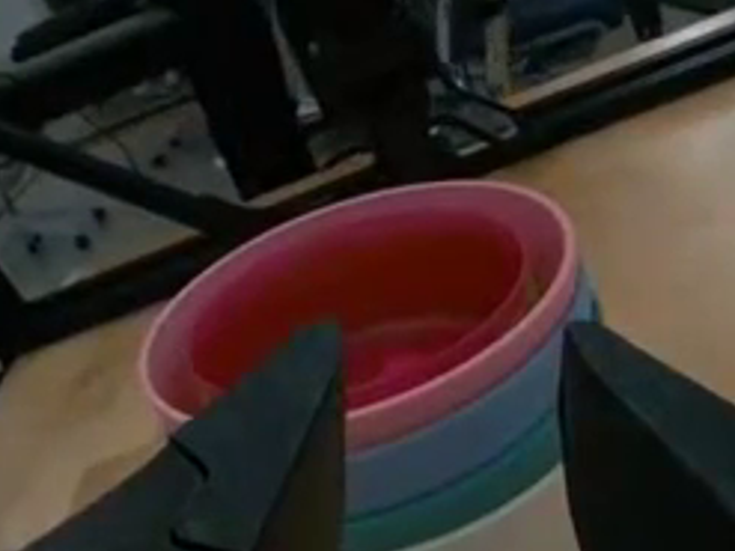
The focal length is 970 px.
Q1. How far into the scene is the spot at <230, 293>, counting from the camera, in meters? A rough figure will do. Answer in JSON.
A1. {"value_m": 0.37}

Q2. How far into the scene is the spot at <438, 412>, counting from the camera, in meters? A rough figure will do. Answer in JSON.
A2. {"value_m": 0.26}

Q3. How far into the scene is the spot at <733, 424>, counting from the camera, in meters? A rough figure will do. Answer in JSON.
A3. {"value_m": 0.08}

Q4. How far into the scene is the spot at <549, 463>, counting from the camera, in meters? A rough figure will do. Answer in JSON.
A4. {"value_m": 0.28}

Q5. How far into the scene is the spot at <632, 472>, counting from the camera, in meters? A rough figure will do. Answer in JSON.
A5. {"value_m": 0.08}

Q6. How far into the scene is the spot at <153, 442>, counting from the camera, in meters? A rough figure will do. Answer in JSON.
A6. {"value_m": 0.53}

